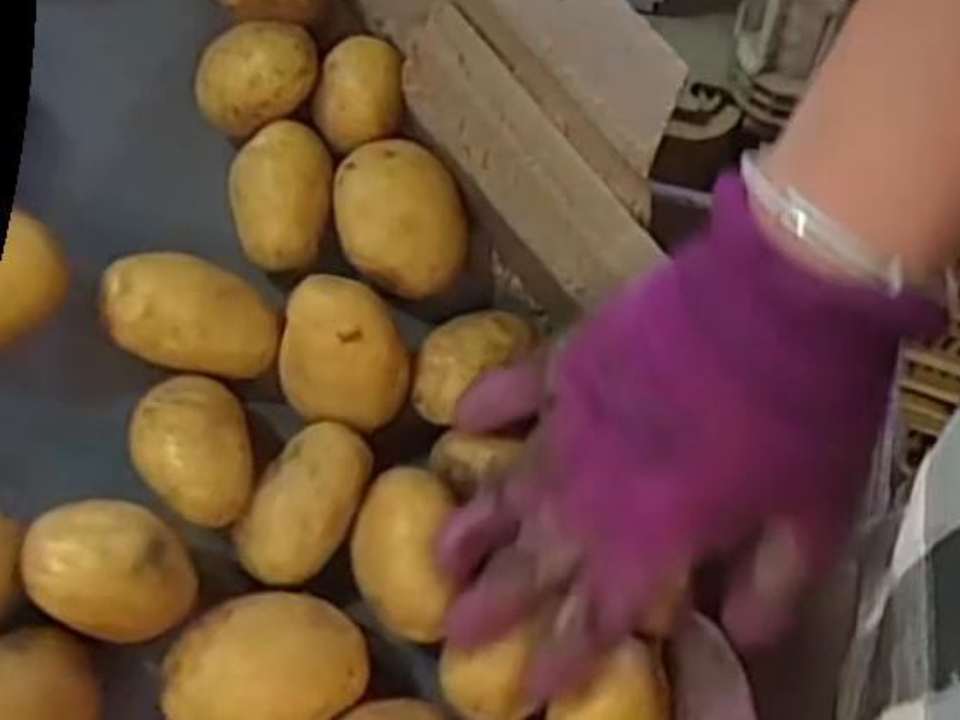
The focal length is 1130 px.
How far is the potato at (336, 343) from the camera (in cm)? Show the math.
Edges: (346, 277), (347, 425)
Actual size ≈ 5.1 cm
Size in pixels = √((347 - 346)² + (425 - 277)²) = 148 px
Depth = focal length · actual size / size in pixels = 1130 · 5.1 / 148 = 38.9 cm
